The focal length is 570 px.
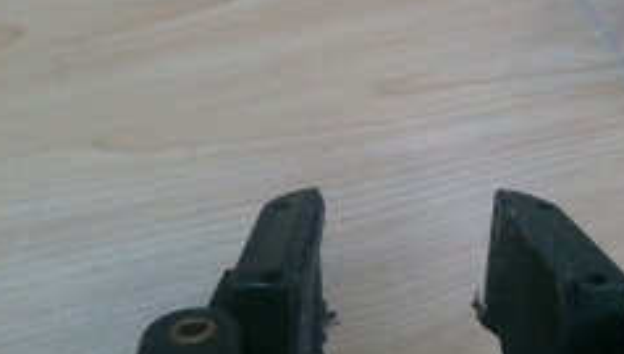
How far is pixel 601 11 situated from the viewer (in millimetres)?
208

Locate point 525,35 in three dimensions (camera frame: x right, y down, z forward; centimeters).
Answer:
(7.9, -5.2, 20.9)

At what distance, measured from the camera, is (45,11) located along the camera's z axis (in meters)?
0.200

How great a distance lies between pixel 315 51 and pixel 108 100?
6.9 cm

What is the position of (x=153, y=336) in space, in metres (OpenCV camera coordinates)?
(-0.020, 0.020, 0.072)

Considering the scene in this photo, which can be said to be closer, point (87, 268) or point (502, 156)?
point (87, 268)

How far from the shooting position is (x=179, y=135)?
0.179 meters

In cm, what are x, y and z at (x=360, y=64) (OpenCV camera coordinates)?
(1.7, -3.8, 19.7)

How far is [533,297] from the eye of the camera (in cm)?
8.3

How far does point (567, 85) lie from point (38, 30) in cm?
18.1

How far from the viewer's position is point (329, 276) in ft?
0.518

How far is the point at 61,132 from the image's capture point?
0.580 feet

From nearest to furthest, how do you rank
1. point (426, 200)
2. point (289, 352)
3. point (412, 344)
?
point (289, 352), point (412, 344), point (426, 200)

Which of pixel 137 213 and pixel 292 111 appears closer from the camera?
pixel 137 213

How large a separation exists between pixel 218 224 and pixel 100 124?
50 mm

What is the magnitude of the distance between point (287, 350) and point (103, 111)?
0.128m

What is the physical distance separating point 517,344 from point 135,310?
0.332 feet

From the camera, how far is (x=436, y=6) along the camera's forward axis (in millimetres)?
213

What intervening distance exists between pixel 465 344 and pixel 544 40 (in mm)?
121

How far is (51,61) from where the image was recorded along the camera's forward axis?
0.190 metres

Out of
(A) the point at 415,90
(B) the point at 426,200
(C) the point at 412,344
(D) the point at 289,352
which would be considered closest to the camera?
(D) the point at 289,352

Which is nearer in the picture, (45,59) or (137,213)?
(137,213)

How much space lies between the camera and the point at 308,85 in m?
0.191
